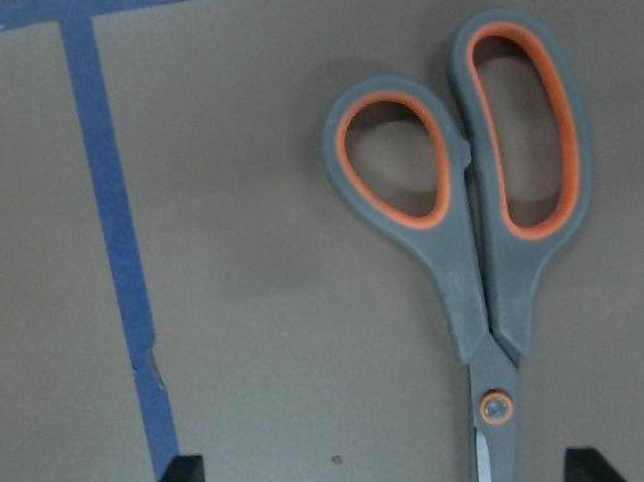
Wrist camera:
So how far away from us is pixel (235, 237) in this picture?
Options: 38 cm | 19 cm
19 cm

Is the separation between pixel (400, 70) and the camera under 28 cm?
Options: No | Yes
Yes

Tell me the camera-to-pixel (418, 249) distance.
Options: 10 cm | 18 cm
18 cm

